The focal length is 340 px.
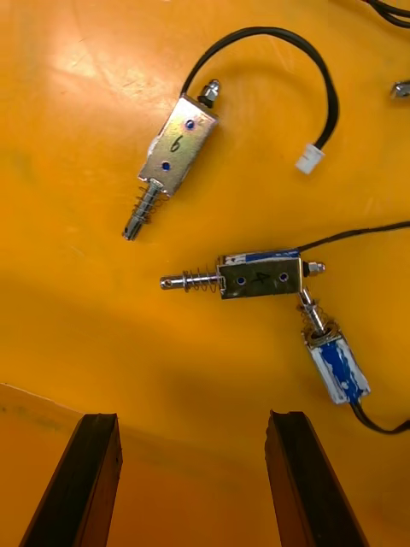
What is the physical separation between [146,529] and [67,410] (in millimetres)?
60

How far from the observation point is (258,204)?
12.7 cm

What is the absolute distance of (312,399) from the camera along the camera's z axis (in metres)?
0.148

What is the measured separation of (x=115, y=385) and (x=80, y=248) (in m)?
0.064

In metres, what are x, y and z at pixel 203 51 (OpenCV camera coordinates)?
(0.002, -0.073, 0.114)

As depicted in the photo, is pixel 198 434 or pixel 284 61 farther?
pixel 198 434

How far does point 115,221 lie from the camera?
131 mm

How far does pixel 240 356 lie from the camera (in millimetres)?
145

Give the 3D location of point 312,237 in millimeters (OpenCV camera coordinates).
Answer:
(45, -11, 129)

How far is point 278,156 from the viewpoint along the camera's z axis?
122 millimetres

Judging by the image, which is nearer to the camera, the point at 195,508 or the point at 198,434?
the point at 195,508

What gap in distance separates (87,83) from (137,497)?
15.7 cm

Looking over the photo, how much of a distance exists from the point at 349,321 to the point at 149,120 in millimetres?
111

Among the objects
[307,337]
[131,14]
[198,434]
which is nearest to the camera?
[131,14]

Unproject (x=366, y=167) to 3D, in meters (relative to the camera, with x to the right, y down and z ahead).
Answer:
(0.062, -0.036, 0.122)

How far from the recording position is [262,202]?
12.7cm

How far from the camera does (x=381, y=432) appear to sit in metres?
0.148

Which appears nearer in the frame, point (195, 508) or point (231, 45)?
point (231, 45)

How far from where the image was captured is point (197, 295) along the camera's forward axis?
138mm

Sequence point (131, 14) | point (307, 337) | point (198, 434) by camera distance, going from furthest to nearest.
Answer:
1. point (198, 434)
2. point (307, 337)
3. point (131, 14)

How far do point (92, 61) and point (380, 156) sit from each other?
0.108 meters

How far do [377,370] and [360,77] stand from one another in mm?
116

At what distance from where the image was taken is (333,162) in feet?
0.400
